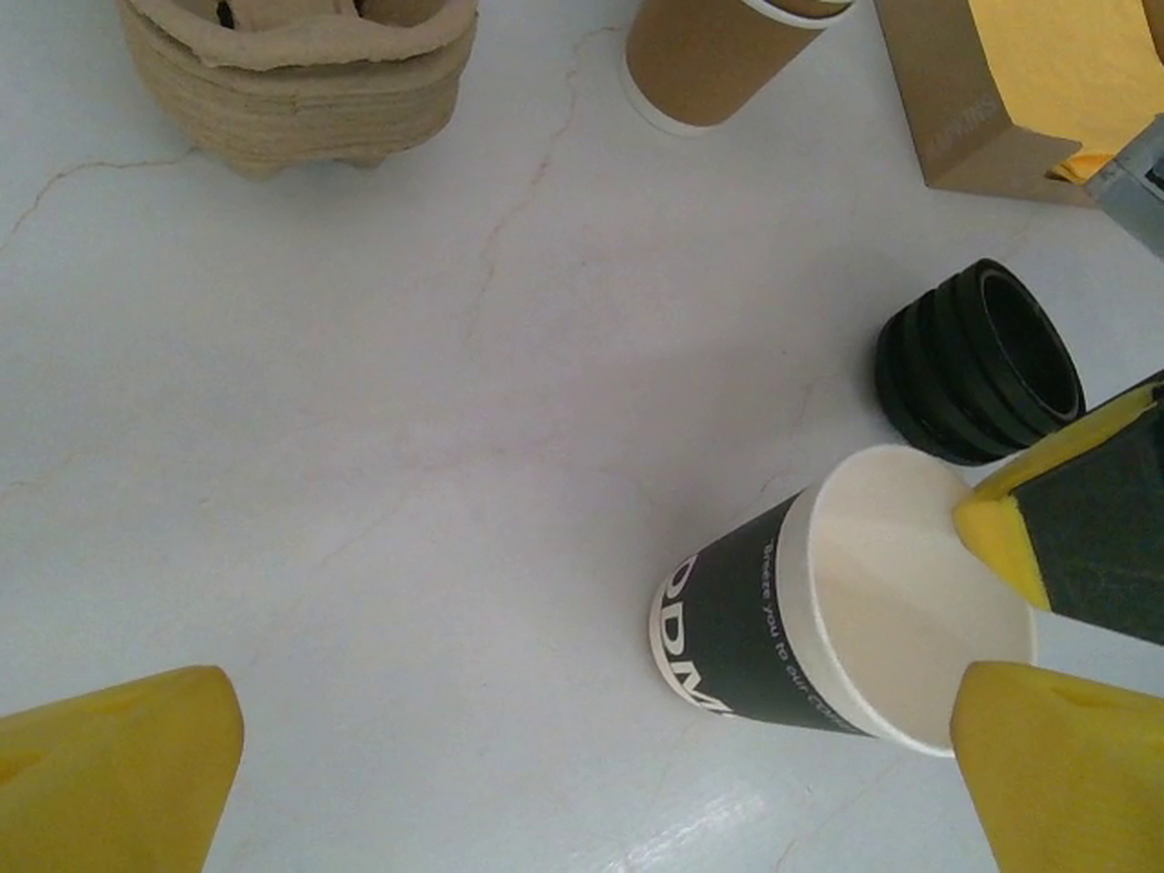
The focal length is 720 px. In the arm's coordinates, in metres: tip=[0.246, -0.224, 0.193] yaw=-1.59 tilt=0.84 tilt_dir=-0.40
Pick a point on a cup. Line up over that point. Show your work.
Cup: at (842, 610)
Where the gripper would land: (400, 683)
Error right in the image ≈ 0.098 m
Error up in the image ≈ 0.019 m
Image right, in the arm's axes = (cos(yaw), sin(yaw)) = (cos(-1.59), sin(-1.59)) = (-0.019, -1.000)
Image up, in the arm's axes = (-sin(yaw), cos(yaw)) = (1.000, -0.019)
Move = error right * image right + error up * image up = 0.098 * (-0.019, -1.000) + 0.019 * (1.000, -0.019) = (0.017, -0.098) m
Goal = tip + move = (0.246, -0.224) + (0.017, -0.098) = (0.263, -0.322) m
Length of the move = sqrt(0.017^2 + (-0.098)^2) = 0.099 m
Lined up to begin with (within 0.02 m)? 0.099 >= 0.02, so no
